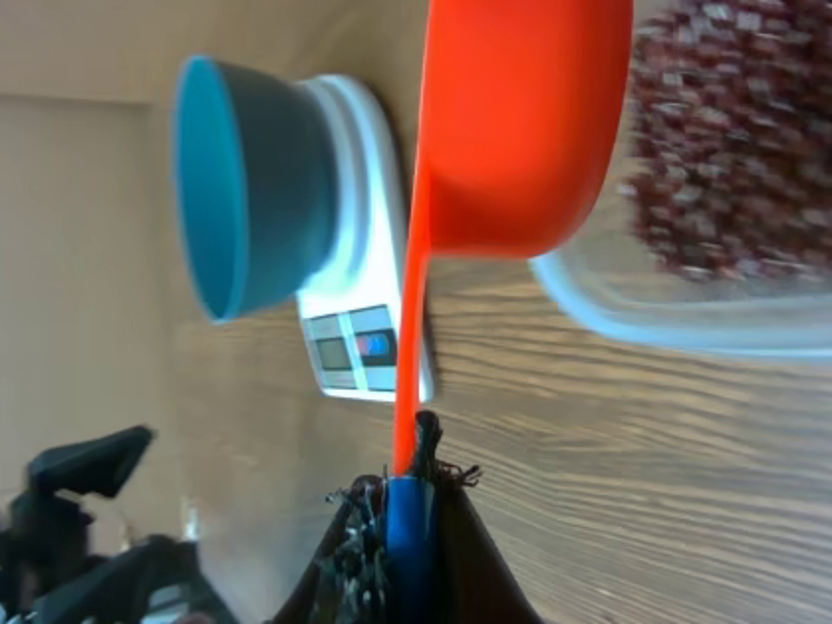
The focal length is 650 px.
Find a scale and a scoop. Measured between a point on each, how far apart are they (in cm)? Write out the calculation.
Scale: pixel (348, 295), depth ≈ 42.8 cm
Scoop: pixel (525, 66), depth ≈ 9.7 cm
Difference in the image plane ≈ 7.9 cm
Depth difference = 42.8 - 9.7 = 33.1 cm
Distance = √(difference in the image plane² + depth difference²) = √(7.9² + 33.1²) = 34.0 cm
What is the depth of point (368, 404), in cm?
47.0
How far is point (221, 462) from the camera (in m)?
0.89
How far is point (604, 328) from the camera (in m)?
0.17
